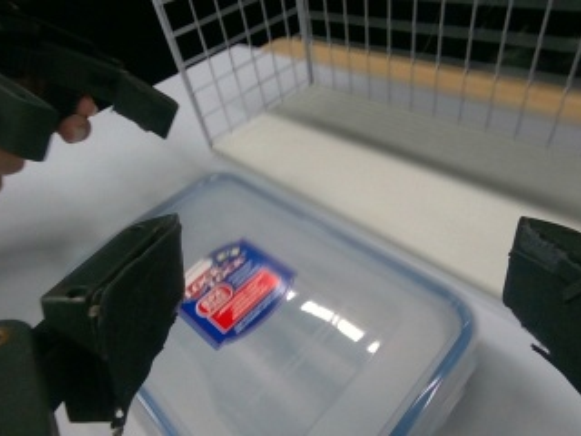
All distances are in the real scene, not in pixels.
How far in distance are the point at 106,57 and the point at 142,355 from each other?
0.22m

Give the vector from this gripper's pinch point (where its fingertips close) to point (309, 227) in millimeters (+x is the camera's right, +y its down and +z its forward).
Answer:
(-3, -1, 98)

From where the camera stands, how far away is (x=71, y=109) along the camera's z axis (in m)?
0.24

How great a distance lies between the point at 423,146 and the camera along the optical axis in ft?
1.11

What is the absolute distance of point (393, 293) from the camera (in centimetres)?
17.5

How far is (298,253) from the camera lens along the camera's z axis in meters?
0.20

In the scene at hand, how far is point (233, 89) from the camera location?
527 mm

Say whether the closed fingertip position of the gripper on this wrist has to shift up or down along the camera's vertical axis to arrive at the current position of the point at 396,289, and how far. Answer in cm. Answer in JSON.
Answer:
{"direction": "down", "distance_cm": 2.6}

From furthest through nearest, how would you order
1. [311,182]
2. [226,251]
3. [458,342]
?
[311,182]
[226,251]
[458,342]

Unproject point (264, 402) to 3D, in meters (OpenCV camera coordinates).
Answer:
(-0.010, 0.071, 0.152)

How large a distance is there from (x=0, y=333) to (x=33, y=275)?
0.31m

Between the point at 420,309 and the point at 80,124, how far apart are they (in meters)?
0.22

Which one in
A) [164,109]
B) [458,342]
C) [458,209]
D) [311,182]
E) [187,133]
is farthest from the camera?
[187,133]

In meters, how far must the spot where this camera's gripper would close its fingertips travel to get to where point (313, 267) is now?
0.08

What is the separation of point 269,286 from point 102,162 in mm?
333

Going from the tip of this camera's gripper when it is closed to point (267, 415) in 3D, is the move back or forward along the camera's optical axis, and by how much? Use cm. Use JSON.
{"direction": "forward", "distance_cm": 3.7}

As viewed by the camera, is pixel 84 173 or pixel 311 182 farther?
pixel 84 173

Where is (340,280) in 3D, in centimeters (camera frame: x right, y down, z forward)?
(2.3, 2.9, 18.4)

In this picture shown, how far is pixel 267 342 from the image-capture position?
16.8cm

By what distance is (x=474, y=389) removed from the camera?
0.665ft

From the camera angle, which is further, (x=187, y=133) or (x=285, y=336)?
(x=187, y=133)

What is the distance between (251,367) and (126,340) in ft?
0.33

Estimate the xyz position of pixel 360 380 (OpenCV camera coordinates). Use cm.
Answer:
(2.7, 6.3, 15.1)

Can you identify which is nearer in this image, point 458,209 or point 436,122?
point 458,209

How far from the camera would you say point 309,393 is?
151mm

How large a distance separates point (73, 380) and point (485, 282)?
227 mm

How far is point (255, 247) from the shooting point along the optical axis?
0.679 ft
